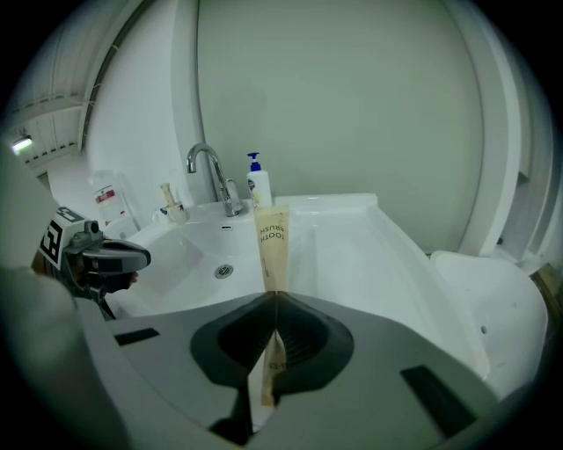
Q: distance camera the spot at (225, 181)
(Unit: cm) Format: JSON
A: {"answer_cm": 43.1}
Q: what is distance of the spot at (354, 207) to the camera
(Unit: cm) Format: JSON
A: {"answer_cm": 40.6}
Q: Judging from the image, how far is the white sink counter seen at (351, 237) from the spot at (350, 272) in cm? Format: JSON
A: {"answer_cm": 11.2}
